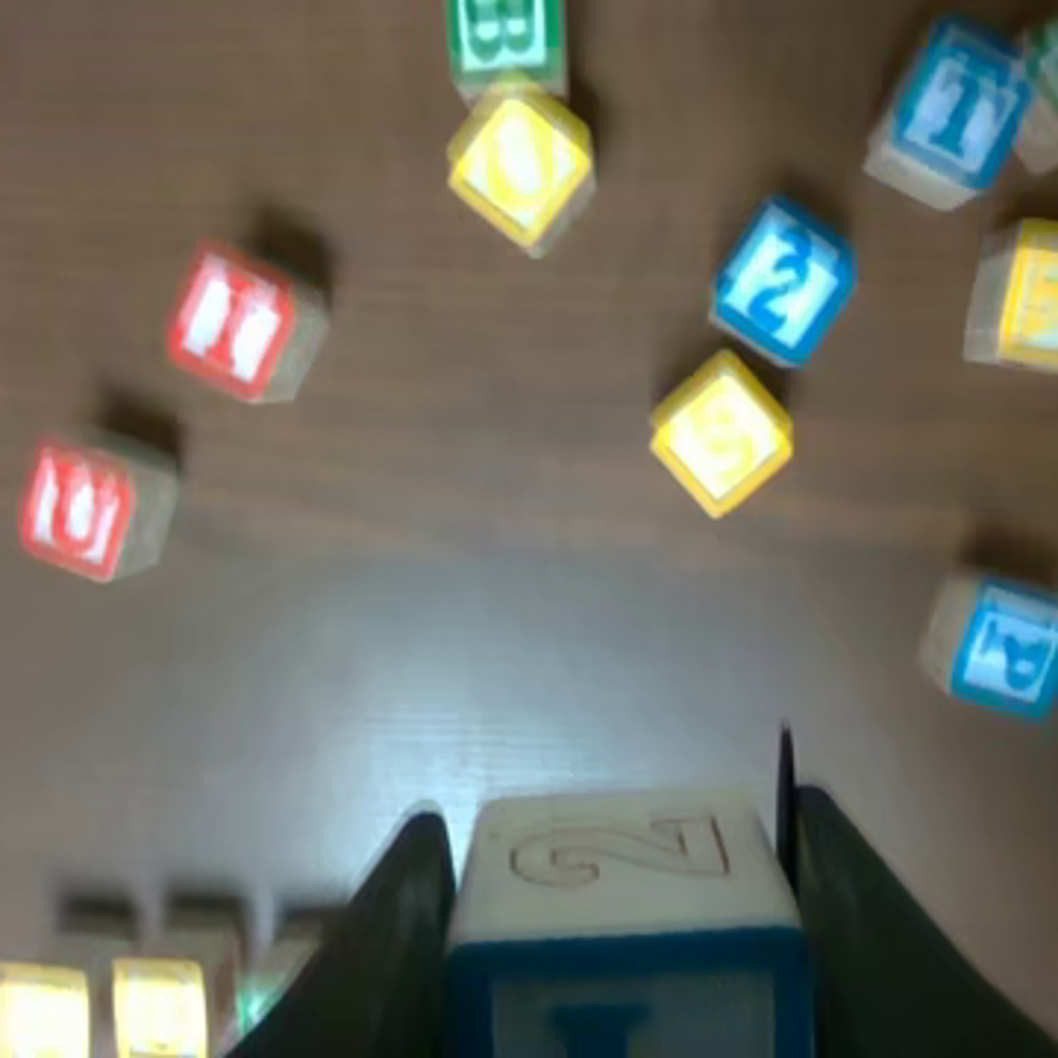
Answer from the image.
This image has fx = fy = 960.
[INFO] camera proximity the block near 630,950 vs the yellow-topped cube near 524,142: the block
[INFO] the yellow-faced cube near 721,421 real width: 34 mm
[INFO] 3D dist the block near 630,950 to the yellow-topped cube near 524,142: 229 mm
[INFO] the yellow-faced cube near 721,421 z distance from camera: 267 mm
